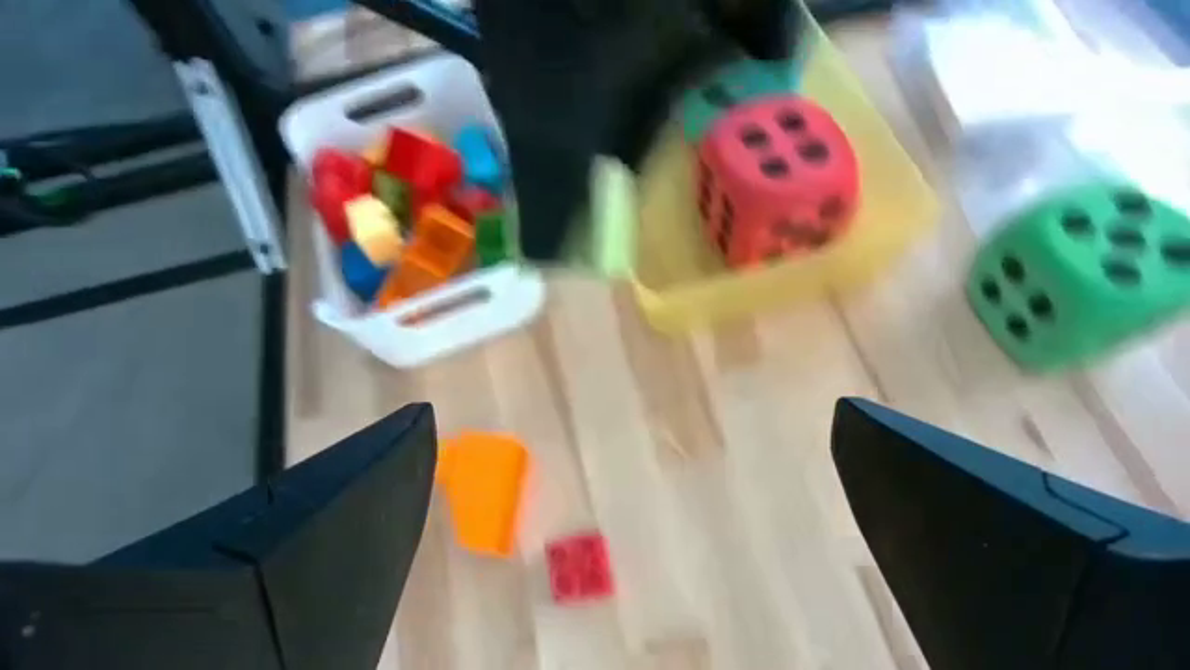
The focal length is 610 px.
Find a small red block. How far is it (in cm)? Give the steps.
Location: (579, 562)
Endpoints: (574, 534), (584, 600)
Apparent span = sqrt((584 - 574)^2 + (600 - 534)^2) = 67 px
Physical span ≈ 3.4 cm
Distance from the camera = focal length * physical span / apparent span = 610 * 3.4 / 67 = 31.0 cm
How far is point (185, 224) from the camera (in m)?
1.63
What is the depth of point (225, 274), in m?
1.54
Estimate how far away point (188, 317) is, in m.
1.49
